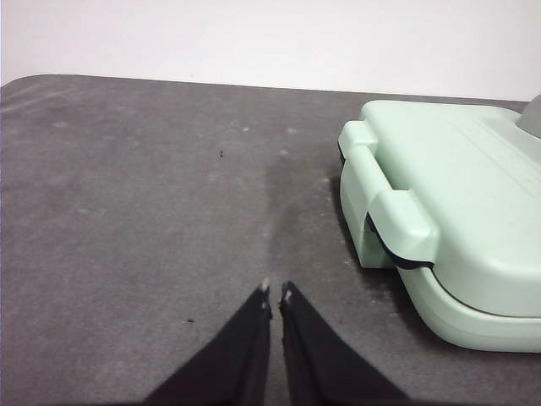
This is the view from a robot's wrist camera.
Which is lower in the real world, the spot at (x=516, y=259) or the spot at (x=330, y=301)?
the spot at (x=330, y=301)
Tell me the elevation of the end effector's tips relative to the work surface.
116 mm
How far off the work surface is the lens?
209 mm
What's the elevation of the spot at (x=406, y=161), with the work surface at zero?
86 mm
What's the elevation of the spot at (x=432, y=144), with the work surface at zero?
88 mm
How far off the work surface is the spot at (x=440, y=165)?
89 mm
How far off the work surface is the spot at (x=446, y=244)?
78 mm
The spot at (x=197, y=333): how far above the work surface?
0 mm
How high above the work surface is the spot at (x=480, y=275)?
77 mm
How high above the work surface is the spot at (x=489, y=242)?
87 mm
